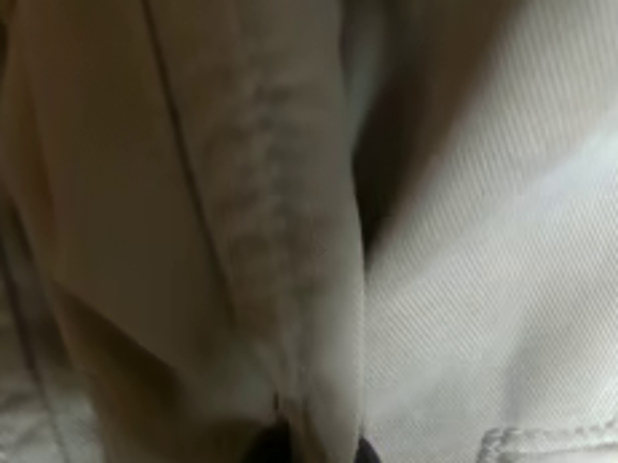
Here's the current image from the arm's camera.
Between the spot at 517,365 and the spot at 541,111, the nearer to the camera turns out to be the spot at 541,111.
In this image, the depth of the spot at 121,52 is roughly 0.092 m.
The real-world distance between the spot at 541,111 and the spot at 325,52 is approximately 0.028 m.
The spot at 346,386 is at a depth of 0.098 m.
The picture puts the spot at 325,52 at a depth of 0.098 m.
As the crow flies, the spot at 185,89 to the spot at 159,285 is 0.023 m.
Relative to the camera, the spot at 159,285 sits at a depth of 0.100 m.
